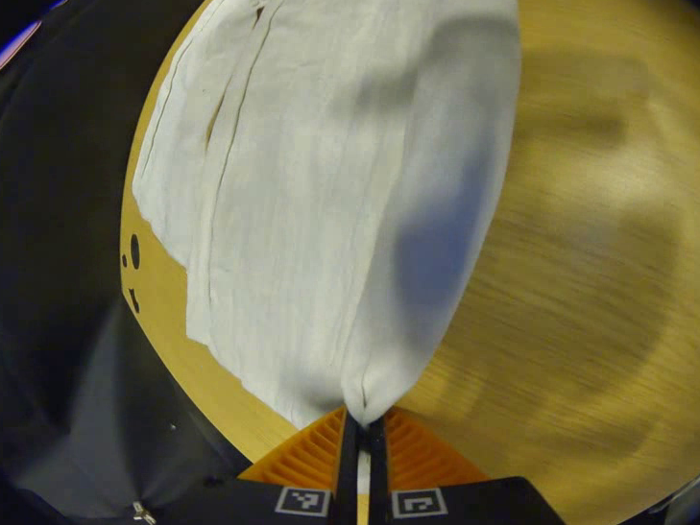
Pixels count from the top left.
1. Verify: pixel (628, 340) has smaller depth from the camera than pixel (379, 122).
yes
2. Can you tell me which is farther away, the wooden table at (621, 237) or pixel (377, 114)?
pixel (377, 114)
3. Quick check: how far is the wooden table at (621, 237) from pixel (377, 114) (millimetres)? Leave out the unit.
107
4. How much further away from here is pixel (265, 94) than pixel (533, 133) (millimetres)? Leave out the unit.
80
5. How far does pixel (518, 402) lie from the point of view of this shot (millimetres)? Leave out the unit.
93
